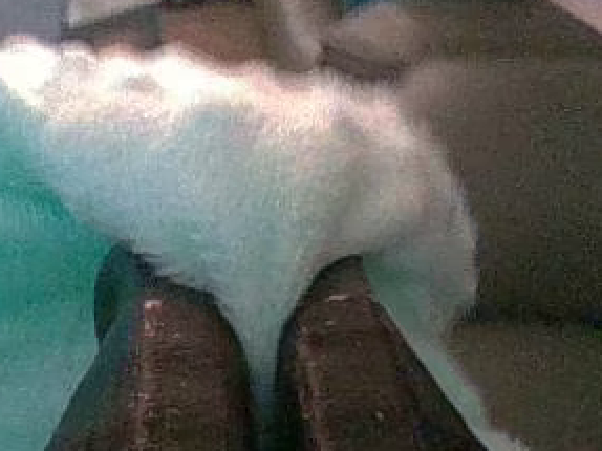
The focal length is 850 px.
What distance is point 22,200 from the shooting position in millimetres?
108

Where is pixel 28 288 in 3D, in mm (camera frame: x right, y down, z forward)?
(-35, 8, 107)

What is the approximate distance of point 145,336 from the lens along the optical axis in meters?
0.070

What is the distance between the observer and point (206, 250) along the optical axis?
0.078 metres

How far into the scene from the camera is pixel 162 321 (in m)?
0.072

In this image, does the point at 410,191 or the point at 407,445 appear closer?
the point at 407,445

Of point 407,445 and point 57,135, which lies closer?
point 407,445

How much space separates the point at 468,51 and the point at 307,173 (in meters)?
0.817

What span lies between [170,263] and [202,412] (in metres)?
0.019

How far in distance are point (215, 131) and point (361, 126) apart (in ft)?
0.068

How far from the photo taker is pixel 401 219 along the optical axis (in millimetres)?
95

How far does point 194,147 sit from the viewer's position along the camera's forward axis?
3.32 inches

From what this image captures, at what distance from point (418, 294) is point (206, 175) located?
35 millimetres

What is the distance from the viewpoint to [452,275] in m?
0.111

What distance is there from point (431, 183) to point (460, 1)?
36.28 inches

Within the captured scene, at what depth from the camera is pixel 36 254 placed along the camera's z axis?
10.7 centimetres

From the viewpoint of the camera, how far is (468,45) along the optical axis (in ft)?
2.886

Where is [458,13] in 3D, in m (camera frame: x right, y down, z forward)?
(0.164, -0.227, 0.947)

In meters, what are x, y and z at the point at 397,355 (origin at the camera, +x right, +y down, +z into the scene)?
(0.008, 0.011, 0.074)
